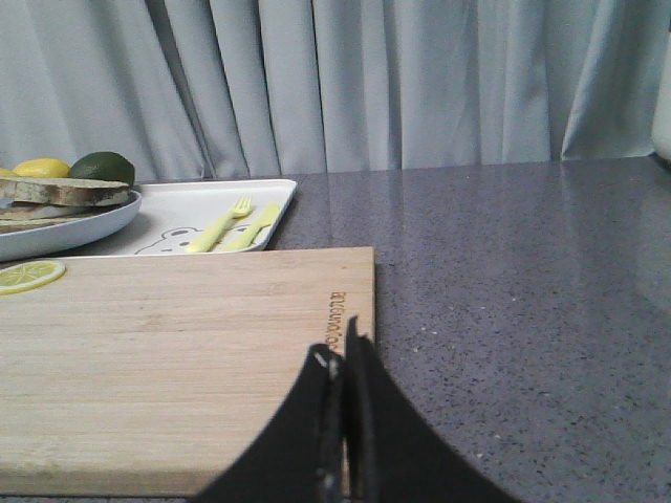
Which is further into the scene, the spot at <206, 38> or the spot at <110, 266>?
spot at <206, 38>
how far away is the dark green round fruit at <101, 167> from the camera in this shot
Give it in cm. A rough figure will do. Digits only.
65
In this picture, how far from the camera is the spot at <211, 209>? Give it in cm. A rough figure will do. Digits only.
63
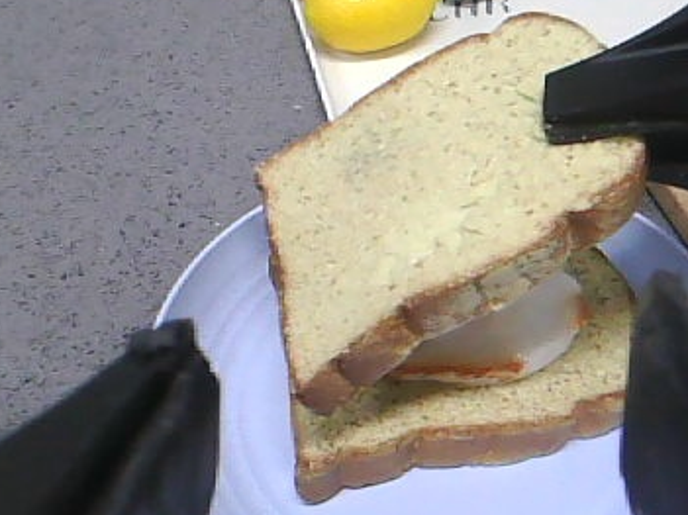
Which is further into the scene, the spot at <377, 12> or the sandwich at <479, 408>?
spot at <377, 12>
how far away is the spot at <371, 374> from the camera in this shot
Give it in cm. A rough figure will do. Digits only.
30
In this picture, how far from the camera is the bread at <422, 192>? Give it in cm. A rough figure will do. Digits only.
31
